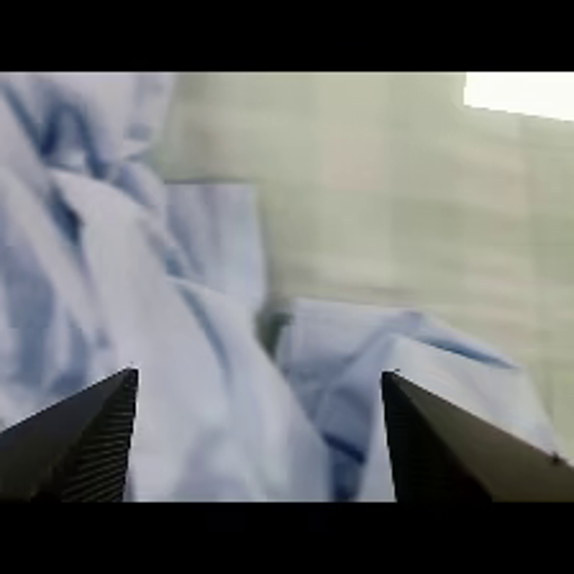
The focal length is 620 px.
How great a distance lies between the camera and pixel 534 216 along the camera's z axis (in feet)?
1.091

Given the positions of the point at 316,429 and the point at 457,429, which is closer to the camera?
the point at 457,429

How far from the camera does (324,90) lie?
33.8 centimetres

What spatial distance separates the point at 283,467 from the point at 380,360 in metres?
0.072

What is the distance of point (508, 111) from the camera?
0.349m

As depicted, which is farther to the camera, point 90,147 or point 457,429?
point 90,147

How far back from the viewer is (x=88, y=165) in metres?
0.319

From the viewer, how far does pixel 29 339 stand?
29.5 cm

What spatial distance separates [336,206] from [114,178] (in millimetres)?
117

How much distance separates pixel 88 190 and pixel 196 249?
63 millimetres

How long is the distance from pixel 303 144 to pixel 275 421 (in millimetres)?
146

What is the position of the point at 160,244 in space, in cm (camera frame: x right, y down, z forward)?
(-5.4, -2.7, 31.2)

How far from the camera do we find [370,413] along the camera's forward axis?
0.992ft

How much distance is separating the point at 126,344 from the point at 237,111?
137 millimetres

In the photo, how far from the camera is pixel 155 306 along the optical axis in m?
0.305

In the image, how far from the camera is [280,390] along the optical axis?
11.86 inches

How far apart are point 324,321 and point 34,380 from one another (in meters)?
0.142

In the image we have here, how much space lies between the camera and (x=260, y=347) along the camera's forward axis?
305mm

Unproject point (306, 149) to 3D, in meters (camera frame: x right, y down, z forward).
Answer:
(0.021, -0.079, 0.329)

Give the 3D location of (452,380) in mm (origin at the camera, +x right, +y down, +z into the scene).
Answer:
(93, 42, 310)
